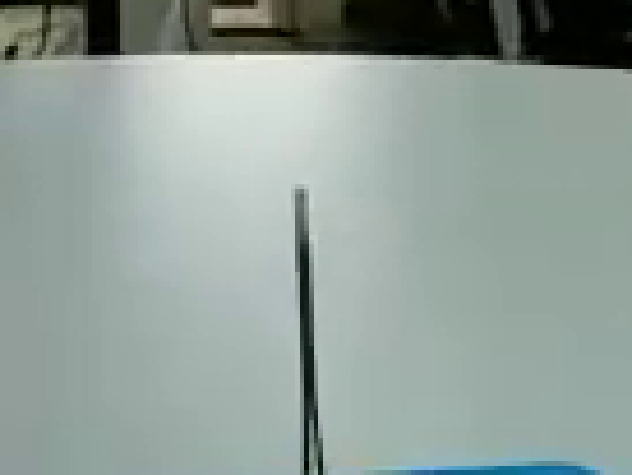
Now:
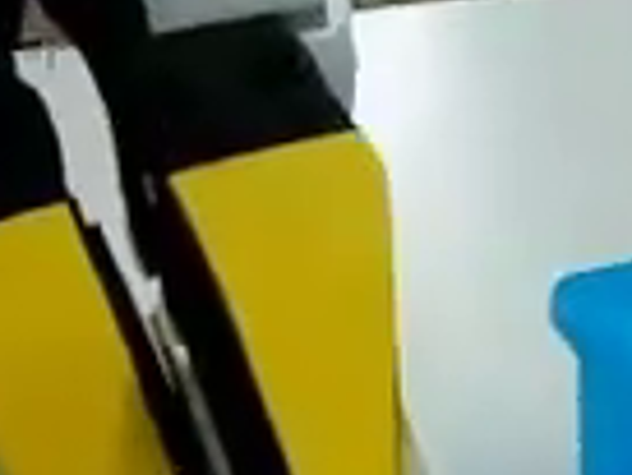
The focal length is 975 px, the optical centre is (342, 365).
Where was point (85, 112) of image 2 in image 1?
out of view
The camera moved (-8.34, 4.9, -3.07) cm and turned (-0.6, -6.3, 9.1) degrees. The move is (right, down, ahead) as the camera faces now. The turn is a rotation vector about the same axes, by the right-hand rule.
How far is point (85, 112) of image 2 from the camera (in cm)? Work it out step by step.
In image 1: out of view, so can't triangulate
Depth ~ 56.7 cm
